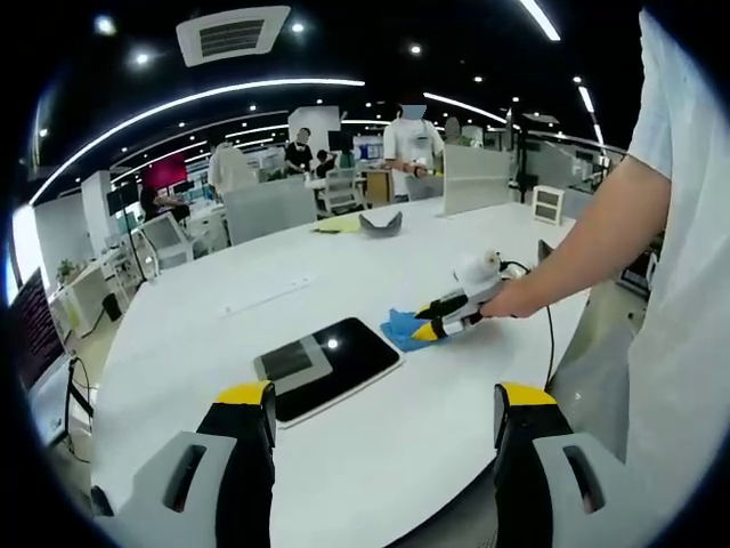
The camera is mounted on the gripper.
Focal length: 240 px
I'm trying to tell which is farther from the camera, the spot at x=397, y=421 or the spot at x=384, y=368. the spot at x=384, y=368
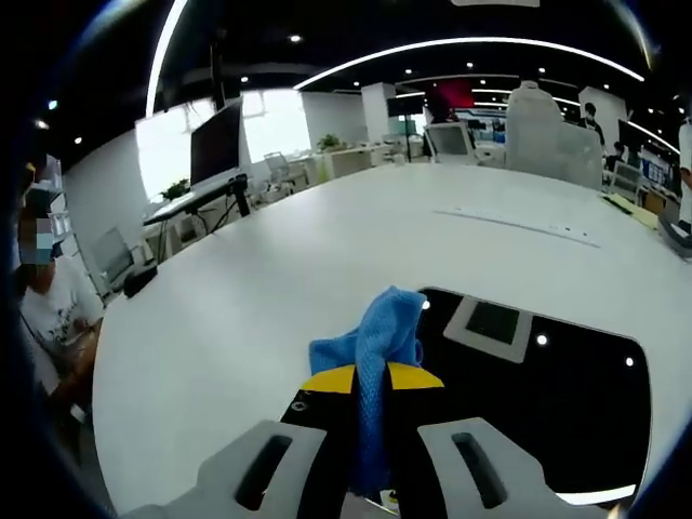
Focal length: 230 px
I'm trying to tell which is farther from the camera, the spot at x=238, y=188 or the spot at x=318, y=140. the spot at x=318, y=140
